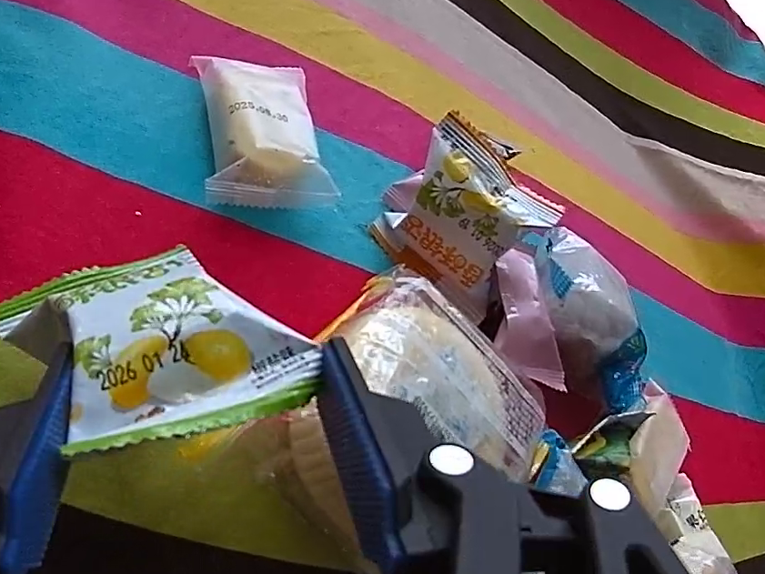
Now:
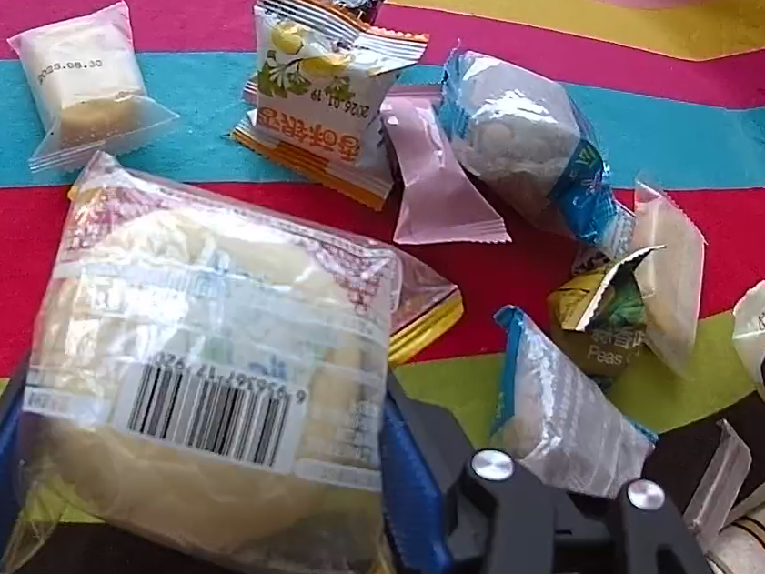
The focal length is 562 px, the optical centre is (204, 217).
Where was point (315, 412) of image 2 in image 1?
hidden
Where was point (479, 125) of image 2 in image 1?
[571, 291]
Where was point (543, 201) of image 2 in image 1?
[591, 368]
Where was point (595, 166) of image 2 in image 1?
[639, 353]
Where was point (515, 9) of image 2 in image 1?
[592, 201]
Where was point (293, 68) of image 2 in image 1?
[454, 194]
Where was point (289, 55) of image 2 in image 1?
[454, 181]
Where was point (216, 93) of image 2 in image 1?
[360, 185]
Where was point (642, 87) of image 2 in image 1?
[669, 301]
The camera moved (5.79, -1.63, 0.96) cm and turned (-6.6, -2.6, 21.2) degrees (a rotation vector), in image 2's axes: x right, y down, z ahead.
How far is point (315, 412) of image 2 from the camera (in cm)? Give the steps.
Match in image 1: hidden, so can't triangulate
Depth ≈ 9.5 cm
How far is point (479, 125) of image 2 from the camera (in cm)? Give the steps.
Match in image 1: (571, 291)
Lens distortion: too large to triangulate
Depth ≈ 16.3 cm
